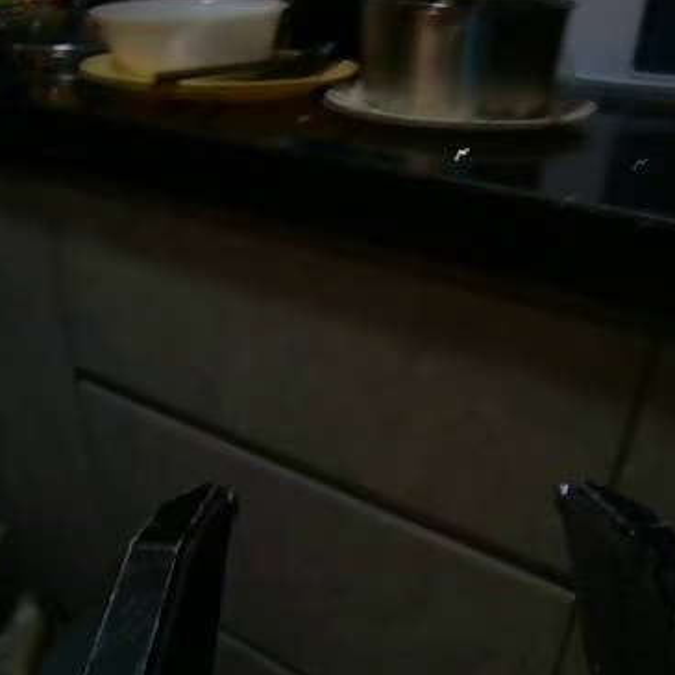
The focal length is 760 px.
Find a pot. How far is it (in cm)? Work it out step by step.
Position in the image: (446, 47)
Edge pixels: (364, 53), (558, 59)
Apparent size = √((558 - 364)² + (59 - 53)²) = 194 px
Physical size ≈ 12.9 cm
Depth = focal length × physical size / apparent size = 760 × 12.9 / 194 = 50.5 cm
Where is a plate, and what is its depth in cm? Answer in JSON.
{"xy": [344, 100], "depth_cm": 52.7}
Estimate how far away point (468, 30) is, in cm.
46.1
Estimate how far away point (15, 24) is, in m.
0.813
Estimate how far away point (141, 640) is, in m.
0.072
